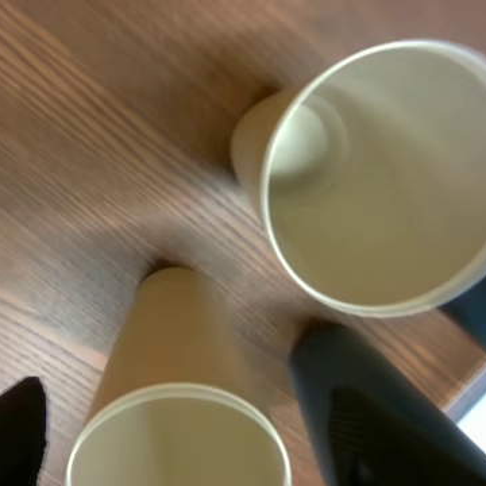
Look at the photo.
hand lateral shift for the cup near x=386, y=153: 10.0 cm right
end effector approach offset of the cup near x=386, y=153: 15.2 cm
